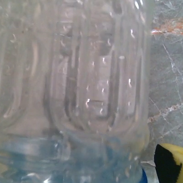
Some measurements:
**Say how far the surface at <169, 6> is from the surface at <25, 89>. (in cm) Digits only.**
10.1

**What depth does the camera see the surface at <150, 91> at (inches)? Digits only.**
4.4

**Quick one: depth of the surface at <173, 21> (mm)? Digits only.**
114

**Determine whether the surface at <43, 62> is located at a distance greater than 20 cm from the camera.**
no

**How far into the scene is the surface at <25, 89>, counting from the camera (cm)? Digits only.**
9.7

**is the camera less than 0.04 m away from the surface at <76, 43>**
no

